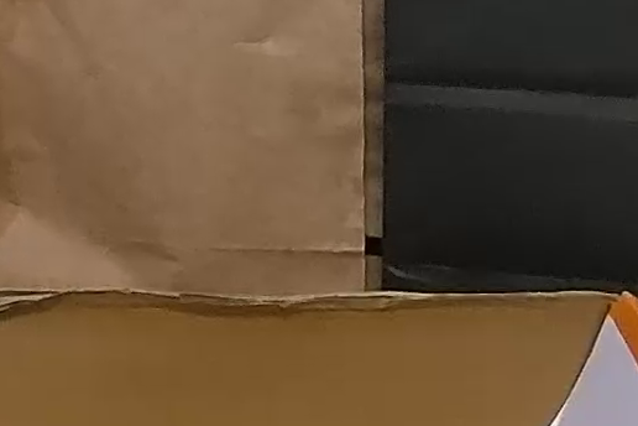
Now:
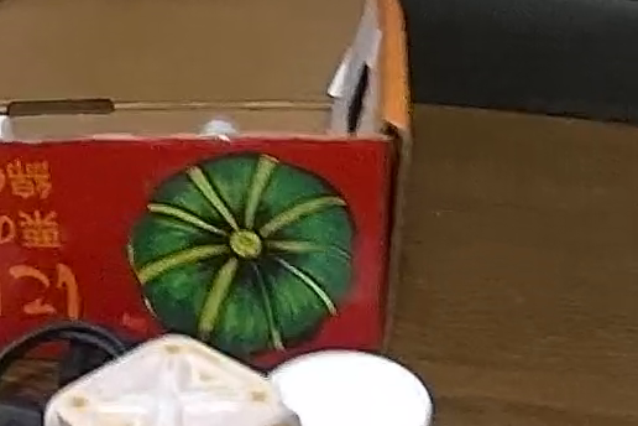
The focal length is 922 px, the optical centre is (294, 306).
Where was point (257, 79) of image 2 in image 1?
out of view
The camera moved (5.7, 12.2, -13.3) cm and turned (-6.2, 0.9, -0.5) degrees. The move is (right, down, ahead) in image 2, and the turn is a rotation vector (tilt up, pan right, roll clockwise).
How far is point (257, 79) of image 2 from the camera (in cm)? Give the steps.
In image 1: out of view, so can't triangulate
Depth by eye ≈ 44.0 cm
